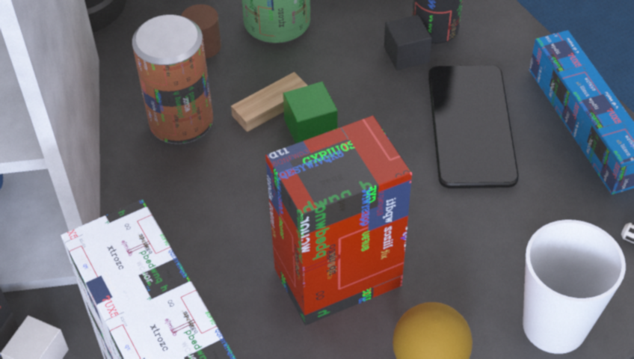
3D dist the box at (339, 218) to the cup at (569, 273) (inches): 8.9
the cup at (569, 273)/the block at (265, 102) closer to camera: cup
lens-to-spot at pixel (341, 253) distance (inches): 34.8
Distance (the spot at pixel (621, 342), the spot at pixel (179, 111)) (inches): 18.2
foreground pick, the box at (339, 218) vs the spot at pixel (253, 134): box at (339, 218)
